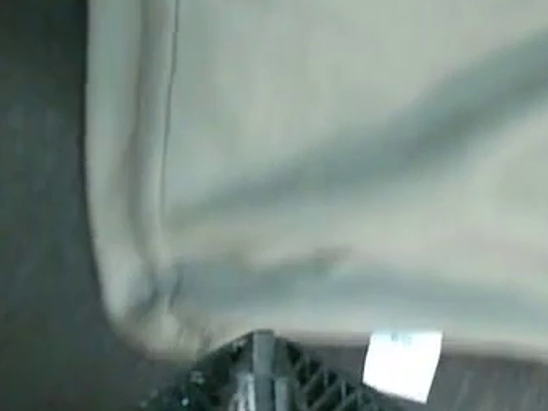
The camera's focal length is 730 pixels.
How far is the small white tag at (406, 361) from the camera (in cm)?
20.3
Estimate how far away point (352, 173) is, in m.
0.187
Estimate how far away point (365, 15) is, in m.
0.178
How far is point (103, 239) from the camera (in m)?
0.197
